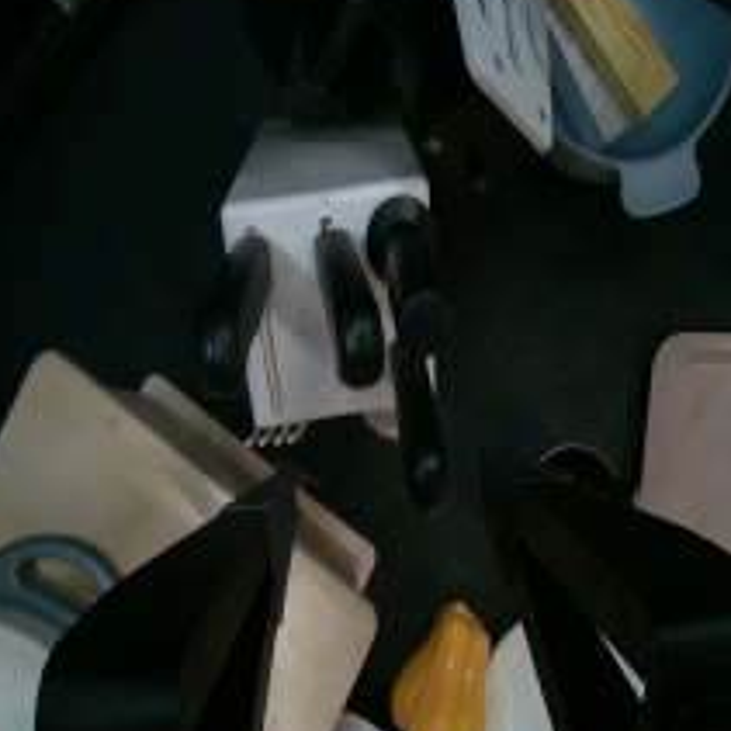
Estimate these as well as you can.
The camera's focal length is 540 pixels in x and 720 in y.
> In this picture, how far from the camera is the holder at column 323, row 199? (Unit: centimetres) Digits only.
17.8
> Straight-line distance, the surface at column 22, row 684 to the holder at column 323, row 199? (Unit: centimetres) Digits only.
17.0
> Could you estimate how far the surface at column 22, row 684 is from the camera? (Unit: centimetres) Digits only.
19.1
